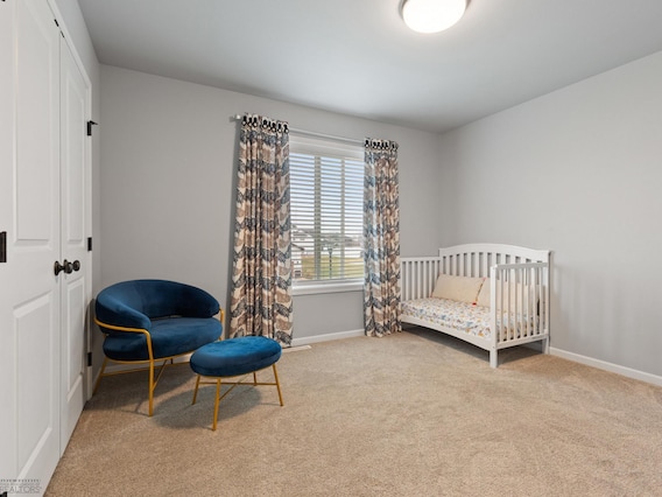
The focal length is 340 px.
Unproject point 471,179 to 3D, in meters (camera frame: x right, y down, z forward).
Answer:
(1.72, -0.85, 4.03)

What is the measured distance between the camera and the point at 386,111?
372 centimetres

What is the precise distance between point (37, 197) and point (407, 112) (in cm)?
336

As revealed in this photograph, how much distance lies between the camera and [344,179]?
12.8 ft

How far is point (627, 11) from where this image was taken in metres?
2.01

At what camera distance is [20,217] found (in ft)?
4.14

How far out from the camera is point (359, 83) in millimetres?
3069

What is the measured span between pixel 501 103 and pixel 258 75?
2.46 metres

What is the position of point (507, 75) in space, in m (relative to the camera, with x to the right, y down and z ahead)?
(1.53, -1.50, 2.85)

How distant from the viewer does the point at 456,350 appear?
333cm

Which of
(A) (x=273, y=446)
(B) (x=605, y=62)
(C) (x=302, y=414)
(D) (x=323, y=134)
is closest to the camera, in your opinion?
(A) (x=273, y=446)

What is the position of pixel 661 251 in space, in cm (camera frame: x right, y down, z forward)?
(250, 2, 243)

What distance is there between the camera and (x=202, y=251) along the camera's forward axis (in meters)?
3.15

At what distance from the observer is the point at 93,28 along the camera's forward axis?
93.3 inches

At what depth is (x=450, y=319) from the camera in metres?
3.22

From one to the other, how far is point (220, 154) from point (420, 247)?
261 cm

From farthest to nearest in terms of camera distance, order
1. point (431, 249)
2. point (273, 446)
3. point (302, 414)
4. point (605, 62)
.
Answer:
1. point (431, 249)
2. point (605, 62)
3. point (302, 414)
4. point (273, 446)

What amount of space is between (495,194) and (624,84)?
1406 millimetres

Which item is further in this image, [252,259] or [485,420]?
[252,259]

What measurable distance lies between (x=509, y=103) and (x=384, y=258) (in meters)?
2.10

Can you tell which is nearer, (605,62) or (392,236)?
(605,62)

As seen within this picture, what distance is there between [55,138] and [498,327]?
325 centimetres

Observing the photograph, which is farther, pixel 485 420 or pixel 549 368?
pixel 549 368
